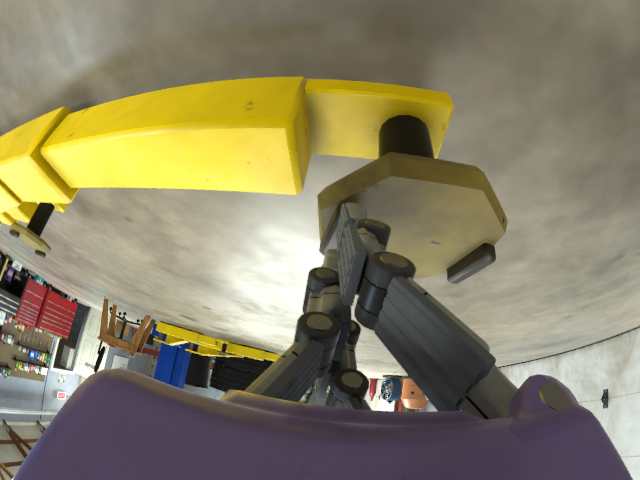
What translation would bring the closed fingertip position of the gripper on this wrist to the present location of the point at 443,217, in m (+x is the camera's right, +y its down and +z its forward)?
(0.063, -0.033, 0.008)

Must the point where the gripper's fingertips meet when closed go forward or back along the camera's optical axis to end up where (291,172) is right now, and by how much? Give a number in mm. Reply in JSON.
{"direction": "forward", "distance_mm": 84}

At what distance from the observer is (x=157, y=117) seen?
0.206 meters

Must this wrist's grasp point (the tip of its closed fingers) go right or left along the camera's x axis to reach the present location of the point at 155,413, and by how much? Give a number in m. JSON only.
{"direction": "left", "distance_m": 0.028}

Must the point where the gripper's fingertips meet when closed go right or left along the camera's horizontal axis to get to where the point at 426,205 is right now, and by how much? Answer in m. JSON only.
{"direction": "right", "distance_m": 0.050}

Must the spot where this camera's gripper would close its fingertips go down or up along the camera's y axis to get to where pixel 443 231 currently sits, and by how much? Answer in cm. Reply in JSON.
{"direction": "up", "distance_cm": 2.6}

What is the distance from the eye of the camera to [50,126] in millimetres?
233

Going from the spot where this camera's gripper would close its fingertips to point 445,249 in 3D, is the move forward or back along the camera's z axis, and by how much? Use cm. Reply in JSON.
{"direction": "forward", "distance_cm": 3.8}

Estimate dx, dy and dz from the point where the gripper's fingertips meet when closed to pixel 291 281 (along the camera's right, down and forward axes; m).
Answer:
(-0.096, 0.106, 0.690)

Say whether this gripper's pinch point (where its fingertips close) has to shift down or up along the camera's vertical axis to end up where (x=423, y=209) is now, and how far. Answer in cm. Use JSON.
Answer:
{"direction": "up", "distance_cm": 3.7}

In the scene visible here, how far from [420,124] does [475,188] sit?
0.367 ft

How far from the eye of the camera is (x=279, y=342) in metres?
2.222

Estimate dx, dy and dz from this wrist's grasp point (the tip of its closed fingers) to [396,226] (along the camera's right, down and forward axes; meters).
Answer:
(0.038, -0.029, 0.024)

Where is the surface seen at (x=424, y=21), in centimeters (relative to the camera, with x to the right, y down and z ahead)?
(9.8, -20.5, 19.2)

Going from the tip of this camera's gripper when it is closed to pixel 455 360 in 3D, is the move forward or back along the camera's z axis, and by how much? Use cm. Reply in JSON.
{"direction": "back", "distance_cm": 9.4}

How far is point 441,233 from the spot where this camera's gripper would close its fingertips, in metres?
0.076

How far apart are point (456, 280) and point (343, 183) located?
0.389ft

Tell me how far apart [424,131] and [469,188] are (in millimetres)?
107

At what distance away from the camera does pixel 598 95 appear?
18.0cm

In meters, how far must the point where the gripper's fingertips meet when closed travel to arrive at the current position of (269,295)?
0.903
